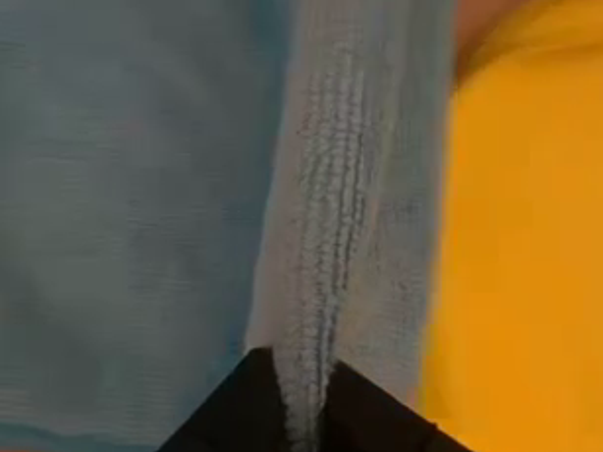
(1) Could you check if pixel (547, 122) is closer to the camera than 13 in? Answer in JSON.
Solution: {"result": true}
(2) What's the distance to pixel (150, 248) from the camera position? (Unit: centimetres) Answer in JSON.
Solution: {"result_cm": 15.7}
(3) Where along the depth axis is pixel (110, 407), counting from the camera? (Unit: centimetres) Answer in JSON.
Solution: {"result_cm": 14.7}
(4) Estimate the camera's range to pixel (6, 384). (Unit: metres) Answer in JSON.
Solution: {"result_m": 0.139}
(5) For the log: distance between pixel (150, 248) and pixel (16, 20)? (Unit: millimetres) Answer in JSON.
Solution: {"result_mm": 65}
